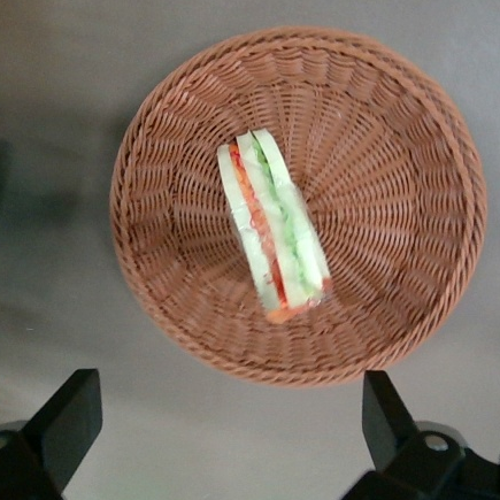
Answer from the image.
How far is it from the fingertips to the sandwich at x=276, y=227?
Answer:
Roughly 15.8 centimetres.
How much more must the gripper move forward for its fingers to be level with the round reddish-brown wicker basket at x=392, y=182?
Answer:
Roughly 21.9 centimetres.
how far left or right do the fingers have to go to be in line with the round reddish-brown wicker basket at x=392, y=182
Answer:
Right: 11.6 centimetres.
